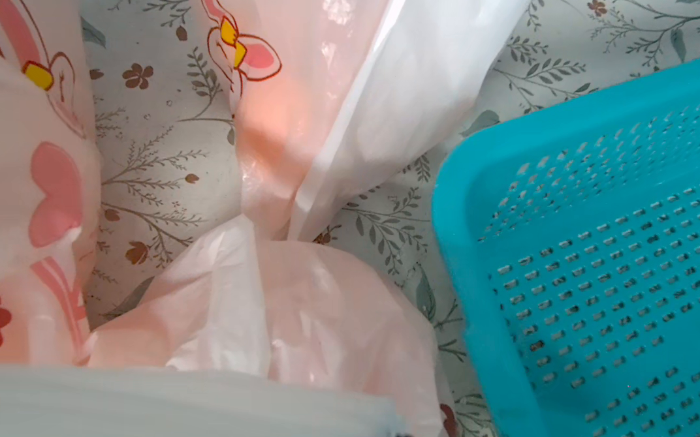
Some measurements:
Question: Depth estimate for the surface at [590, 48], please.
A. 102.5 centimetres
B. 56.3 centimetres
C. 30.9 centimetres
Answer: C

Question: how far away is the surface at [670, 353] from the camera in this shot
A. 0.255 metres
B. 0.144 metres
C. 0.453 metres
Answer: A

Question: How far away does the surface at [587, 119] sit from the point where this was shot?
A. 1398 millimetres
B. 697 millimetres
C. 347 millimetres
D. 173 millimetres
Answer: D

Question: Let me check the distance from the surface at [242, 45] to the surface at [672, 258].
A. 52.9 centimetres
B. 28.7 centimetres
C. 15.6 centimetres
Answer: B

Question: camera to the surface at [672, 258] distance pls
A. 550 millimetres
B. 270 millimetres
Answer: B

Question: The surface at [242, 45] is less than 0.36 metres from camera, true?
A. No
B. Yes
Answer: B

